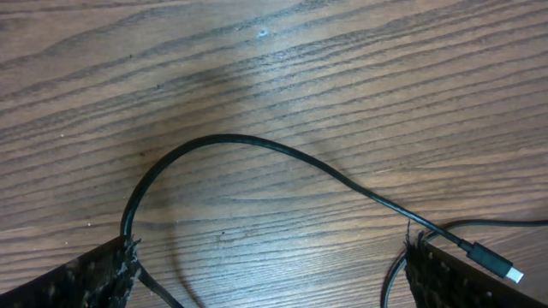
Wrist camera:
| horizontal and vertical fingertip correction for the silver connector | right 0.158 meters; down 0.078 meters |
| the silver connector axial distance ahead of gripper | 0.057 meters |
